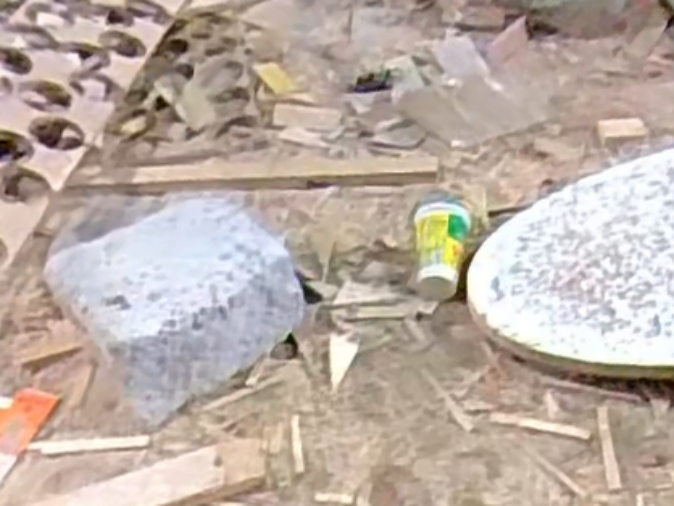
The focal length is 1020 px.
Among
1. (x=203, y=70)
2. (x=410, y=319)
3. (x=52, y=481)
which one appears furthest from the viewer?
(x=203, y=70)

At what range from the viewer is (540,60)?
1424 millimetres

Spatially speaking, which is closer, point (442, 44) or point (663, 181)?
point (663, 181)

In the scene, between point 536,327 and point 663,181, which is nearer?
point 536,327

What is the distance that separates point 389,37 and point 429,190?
384 mm

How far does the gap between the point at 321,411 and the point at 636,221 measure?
0.381 meters

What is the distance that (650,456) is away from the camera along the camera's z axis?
0.859m

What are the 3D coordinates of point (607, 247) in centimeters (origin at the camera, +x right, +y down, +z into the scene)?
(27.2, -0.6, 101.1)

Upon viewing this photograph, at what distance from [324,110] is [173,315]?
0.514 m

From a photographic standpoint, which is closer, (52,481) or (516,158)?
(52,481)

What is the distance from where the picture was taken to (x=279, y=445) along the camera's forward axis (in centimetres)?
89.6

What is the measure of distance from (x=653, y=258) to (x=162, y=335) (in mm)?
475

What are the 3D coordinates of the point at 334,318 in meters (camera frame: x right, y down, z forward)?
(-0.002, 0.064, 1.013)

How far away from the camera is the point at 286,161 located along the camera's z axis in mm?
1244

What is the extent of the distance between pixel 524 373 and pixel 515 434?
67mm

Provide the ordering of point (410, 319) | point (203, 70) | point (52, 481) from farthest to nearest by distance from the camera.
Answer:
point (203, 70) > point (410, 319) > point (52, 481)

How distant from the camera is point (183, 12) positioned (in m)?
1.460

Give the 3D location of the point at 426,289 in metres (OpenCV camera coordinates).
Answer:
(0.089, 0.036, 1.007)

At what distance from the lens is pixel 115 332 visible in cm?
88.1

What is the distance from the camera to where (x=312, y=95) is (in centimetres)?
136.7

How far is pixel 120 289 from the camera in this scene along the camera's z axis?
0.931 meters

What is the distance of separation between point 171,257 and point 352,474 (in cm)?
26.3

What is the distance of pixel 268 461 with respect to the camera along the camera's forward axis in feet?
2.850
